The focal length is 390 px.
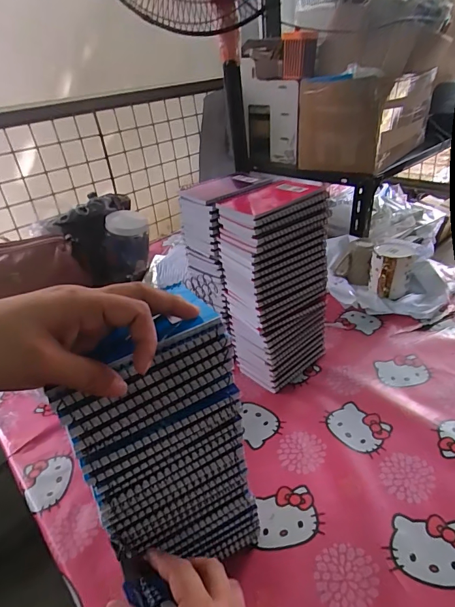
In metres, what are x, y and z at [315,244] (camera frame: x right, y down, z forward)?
(0.125, -0.084, 0.557)

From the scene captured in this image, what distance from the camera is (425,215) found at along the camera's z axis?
4.328ft

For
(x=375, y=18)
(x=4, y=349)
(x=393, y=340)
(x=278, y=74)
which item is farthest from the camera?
(x=278, y=74)

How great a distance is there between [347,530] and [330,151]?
2.857 feet

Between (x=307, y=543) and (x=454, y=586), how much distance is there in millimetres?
142

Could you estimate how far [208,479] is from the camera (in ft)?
1.155

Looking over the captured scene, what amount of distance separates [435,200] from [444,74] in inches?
17.42

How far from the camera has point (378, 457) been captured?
1.654 ft

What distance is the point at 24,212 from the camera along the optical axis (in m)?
0.947

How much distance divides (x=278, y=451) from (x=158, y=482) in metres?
0.243

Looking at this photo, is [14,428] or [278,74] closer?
[14,428]

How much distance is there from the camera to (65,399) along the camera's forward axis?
25.9 cm

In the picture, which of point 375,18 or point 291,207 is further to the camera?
point 375,18

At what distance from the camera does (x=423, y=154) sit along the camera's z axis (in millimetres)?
1171

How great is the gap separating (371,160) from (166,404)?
88.4 cm

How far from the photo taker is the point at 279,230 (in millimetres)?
510

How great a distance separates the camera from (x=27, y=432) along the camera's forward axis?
2.003ft

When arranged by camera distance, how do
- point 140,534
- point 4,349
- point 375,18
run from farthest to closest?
point 375,18, point 140,534, point 4,349

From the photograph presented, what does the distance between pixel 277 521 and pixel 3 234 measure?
0.860m

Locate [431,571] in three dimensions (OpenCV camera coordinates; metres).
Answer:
(0.206, 0.270, 0.387)

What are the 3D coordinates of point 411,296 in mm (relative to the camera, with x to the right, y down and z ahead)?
(368, -14, 779)

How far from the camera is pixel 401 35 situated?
92.8 centimetres

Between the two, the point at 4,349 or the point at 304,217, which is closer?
the point at 4,349
